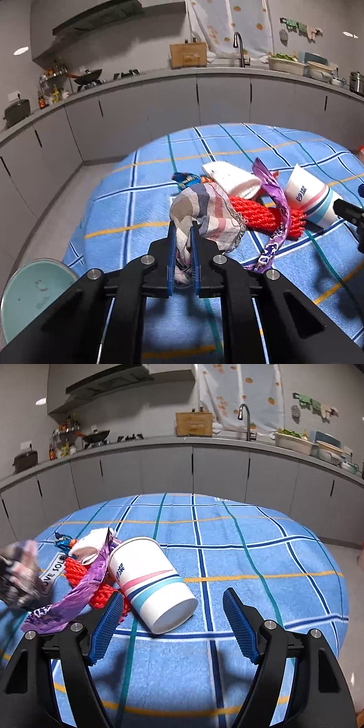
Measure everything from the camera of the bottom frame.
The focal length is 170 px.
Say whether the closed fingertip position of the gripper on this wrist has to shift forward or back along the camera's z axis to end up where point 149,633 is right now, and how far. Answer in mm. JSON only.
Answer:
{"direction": "forward", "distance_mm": 28}

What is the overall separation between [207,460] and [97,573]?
4.108 feet

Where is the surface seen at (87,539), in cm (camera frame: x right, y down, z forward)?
(-13.3, -1.0, 21.9)

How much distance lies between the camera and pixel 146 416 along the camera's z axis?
4.842ft

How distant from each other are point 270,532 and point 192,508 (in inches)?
7.31

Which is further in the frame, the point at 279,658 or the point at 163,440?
the point at 163,440

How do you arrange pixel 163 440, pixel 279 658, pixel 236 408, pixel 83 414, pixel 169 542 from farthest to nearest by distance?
1. pixel 83 414
2. pixel 236 408
3. pixel 163 440
4. pixel 169 542
5. pixel 279 658

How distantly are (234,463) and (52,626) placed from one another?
53.14 inches

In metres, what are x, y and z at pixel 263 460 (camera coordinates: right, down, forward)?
(0.618, -0.642, 1.084)

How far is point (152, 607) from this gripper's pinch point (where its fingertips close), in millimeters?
23

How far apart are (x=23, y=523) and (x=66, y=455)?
917mm

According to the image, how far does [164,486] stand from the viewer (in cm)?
136.9

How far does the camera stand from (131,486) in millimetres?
1416

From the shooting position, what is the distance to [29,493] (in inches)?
37.54

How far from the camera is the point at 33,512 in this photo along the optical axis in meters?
1.041

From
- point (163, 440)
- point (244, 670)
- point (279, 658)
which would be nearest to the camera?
point (279, 658)

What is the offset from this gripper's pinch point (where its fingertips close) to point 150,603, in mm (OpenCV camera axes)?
(-18, 10, 8)

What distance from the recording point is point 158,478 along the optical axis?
1.337 m

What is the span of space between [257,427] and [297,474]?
2.458ft

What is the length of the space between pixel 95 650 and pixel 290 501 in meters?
1.539

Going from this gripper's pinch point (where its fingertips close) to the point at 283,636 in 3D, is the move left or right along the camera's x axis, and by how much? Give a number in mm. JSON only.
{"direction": "right", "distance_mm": 55}

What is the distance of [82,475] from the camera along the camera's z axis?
1.417 metres

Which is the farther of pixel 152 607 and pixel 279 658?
pixel 152 607

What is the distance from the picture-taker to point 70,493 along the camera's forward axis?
1.462 metres

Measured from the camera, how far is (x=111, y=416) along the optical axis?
1501 millimetres

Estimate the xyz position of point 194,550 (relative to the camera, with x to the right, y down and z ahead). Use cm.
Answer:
(1.9, 0.7, 27.3)

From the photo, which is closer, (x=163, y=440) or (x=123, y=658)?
(x=123, y=658)
